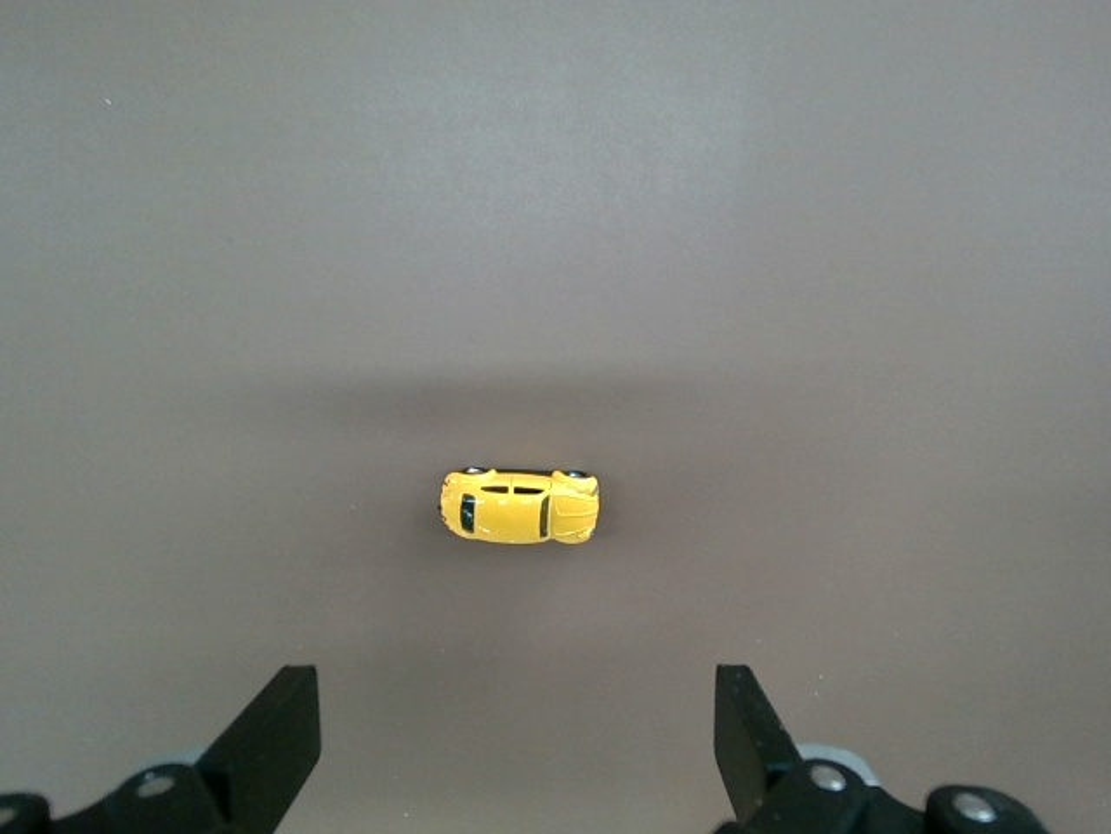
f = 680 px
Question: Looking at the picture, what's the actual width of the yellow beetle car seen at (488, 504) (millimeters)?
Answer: 46 millimeters

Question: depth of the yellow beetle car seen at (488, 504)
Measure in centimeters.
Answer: 41.7 centimeters

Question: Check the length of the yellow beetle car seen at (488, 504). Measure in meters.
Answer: 0.102 meters

